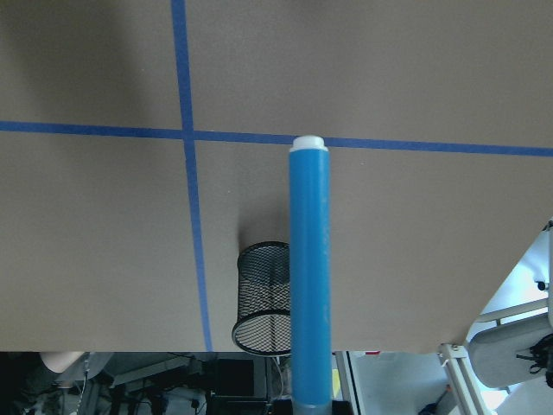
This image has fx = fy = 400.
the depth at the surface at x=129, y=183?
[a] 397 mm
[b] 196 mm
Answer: a
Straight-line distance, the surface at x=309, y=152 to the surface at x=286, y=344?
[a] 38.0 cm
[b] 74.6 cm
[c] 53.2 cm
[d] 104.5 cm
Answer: a
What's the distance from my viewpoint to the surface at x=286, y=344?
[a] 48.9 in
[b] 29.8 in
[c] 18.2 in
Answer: c
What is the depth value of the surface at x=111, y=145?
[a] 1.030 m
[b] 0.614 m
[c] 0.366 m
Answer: c
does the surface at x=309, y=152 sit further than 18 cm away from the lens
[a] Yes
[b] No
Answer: b
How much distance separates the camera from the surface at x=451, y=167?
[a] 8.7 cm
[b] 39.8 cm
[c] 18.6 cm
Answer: b
